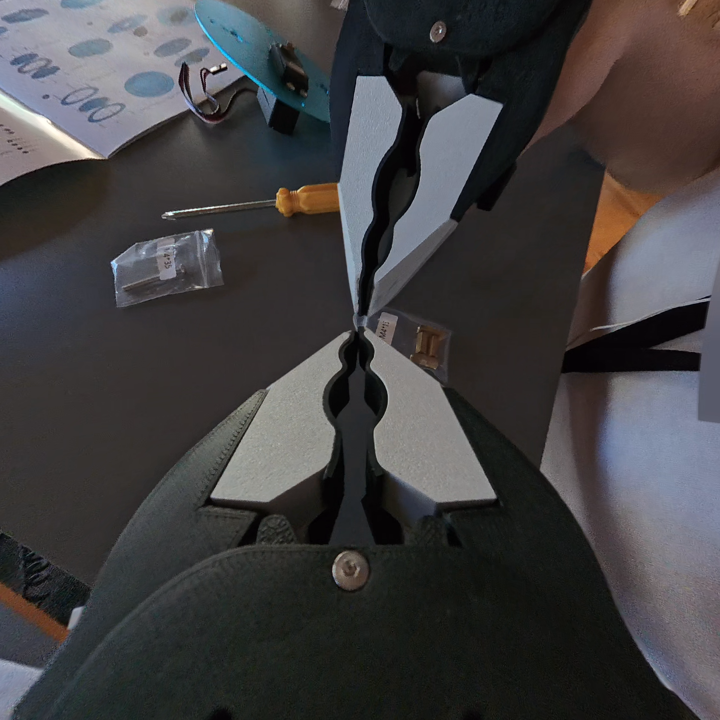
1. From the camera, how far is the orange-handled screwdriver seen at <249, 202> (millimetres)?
Around 203 mm.
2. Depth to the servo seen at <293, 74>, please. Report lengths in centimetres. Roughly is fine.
21 cm, roughly.
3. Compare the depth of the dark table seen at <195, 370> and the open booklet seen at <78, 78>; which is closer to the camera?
It's the dark table.
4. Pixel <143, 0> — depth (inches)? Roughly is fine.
That's 12 in.
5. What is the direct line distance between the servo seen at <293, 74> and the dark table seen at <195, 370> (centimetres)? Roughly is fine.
Approximately 21 cm.
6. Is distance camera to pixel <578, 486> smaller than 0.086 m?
No.
